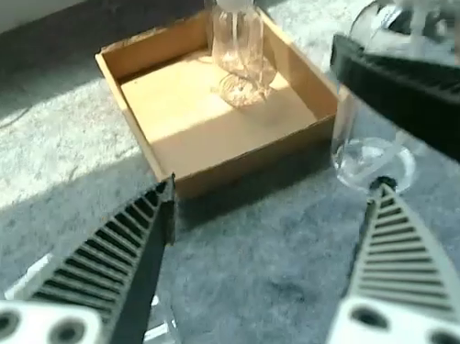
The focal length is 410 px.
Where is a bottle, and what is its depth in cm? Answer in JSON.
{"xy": [243, 80], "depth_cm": 37.7}
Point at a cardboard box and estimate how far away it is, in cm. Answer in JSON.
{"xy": [193, 137], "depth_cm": 34.8}
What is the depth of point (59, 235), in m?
0.309
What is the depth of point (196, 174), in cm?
28.3
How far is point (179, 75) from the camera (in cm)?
39.2
